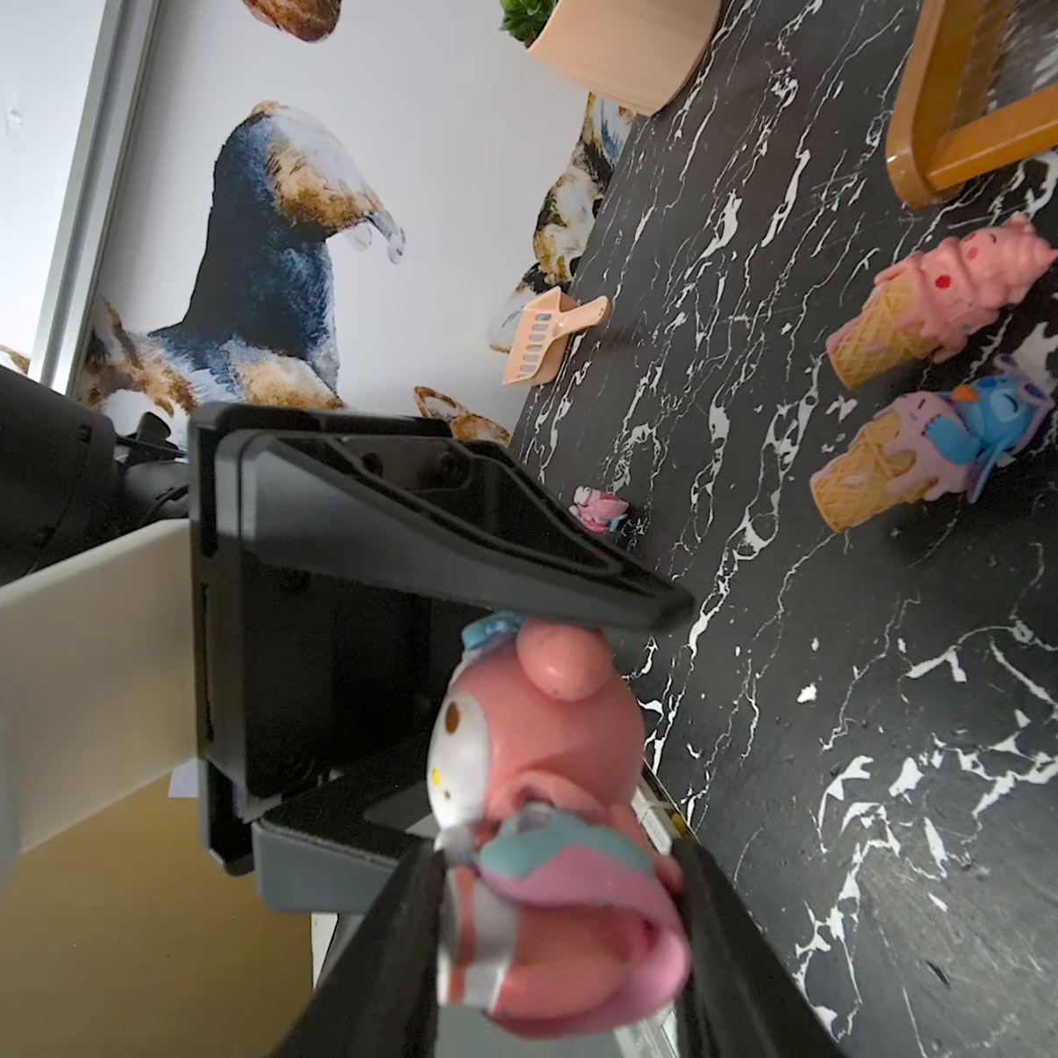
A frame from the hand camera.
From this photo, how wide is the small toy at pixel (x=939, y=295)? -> 3.6 centimeters
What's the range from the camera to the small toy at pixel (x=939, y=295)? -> 21.2 centimeters
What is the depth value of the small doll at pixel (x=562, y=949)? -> 7.3 centimeters
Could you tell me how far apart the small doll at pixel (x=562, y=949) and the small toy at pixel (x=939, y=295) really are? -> 23.3 centimeters
